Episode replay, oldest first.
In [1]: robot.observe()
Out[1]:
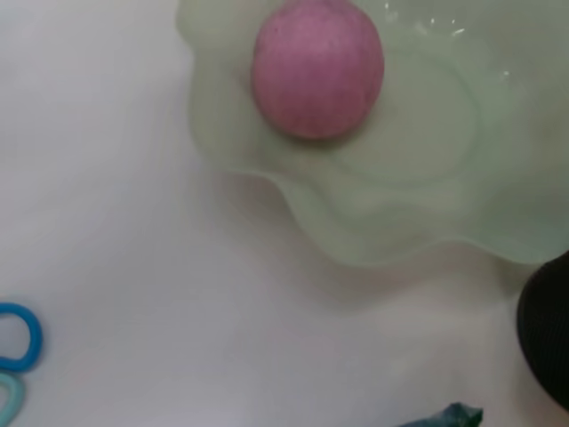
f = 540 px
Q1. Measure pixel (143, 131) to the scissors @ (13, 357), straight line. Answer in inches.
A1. 4.9

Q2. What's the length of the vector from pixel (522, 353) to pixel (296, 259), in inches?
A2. 4.2

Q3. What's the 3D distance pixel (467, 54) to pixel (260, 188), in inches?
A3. 5.7

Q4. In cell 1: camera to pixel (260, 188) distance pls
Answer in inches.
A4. 10.8

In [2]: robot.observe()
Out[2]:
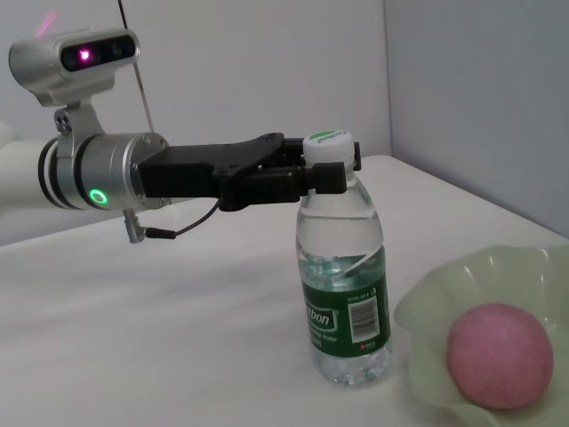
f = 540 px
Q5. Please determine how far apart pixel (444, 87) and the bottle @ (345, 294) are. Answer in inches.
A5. 17.1

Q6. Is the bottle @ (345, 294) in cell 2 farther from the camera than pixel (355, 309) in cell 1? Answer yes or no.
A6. Yes.

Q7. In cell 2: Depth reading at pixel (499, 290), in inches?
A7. 16.7

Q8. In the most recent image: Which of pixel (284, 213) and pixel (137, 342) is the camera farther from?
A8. pixel (284, 213)

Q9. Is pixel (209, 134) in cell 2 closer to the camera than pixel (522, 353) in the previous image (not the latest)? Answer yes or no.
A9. No.

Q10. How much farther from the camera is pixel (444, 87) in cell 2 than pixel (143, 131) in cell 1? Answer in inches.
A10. 16.2

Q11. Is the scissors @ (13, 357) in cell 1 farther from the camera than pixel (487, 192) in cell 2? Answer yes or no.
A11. No.

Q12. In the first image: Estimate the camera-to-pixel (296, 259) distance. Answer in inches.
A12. 10.0

